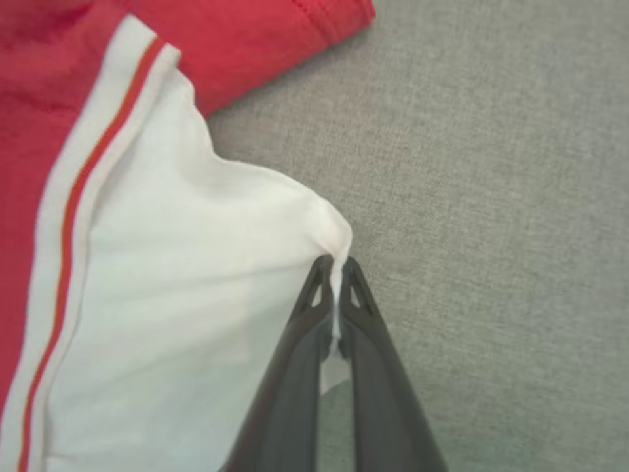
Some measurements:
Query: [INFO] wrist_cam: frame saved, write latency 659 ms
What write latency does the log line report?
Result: The log line reports a write latency of 659 ms.
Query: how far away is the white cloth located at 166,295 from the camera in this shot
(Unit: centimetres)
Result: Roughly 11.2 centimeters from the viewpoint.
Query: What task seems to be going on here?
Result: Handling or folding clothing
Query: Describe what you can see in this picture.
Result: A dark two-fingered gripper is pinching the edge of a piece of white fabric. Red fabric and a striped band lie to the left, and everything rests on a plain, woven-looking surface.
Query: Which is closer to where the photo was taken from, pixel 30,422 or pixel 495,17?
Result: Pixel 30,422, I think.
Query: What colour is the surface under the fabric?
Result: The surface under the fabric is grey.
